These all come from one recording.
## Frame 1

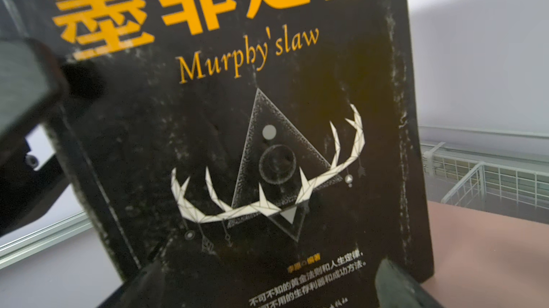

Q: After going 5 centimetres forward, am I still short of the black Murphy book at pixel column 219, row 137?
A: nope
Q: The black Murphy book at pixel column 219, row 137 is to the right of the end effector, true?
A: nope
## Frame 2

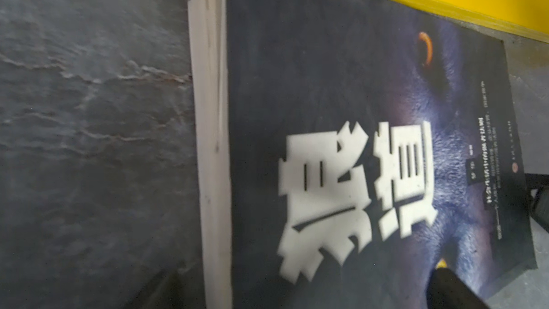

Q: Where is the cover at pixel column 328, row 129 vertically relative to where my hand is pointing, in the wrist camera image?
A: up by 3.4 centimetres
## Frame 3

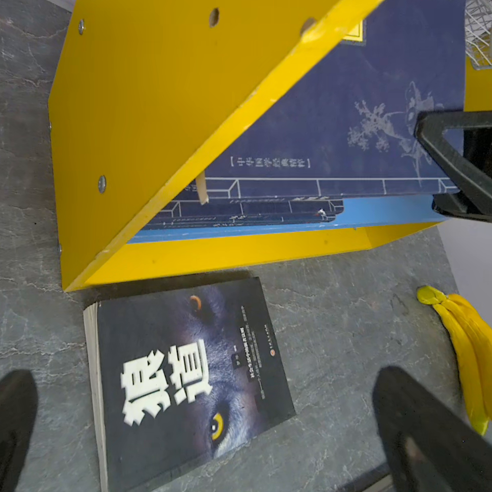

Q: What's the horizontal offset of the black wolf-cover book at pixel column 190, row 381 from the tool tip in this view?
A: left by 0.4 centimetres
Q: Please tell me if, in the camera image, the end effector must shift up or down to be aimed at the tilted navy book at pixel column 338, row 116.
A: up
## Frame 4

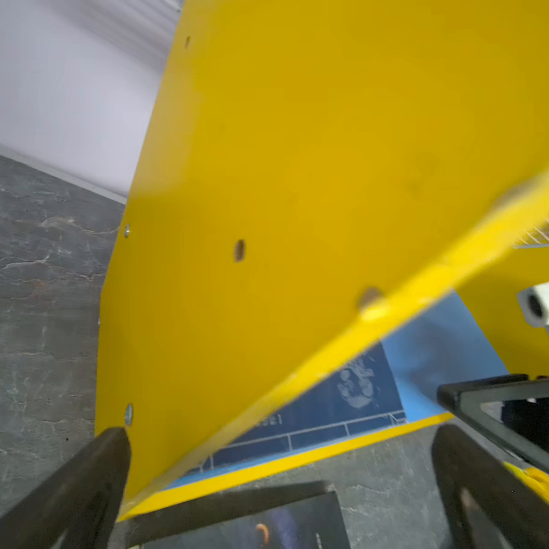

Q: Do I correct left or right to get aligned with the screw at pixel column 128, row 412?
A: left
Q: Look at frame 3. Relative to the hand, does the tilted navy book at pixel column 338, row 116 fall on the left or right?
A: right
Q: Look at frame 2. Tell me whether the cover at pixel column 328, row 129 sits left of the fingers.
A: nope
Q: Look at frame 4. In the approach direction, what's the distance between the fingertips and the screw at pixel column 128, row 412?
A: ~5.6 centimetres
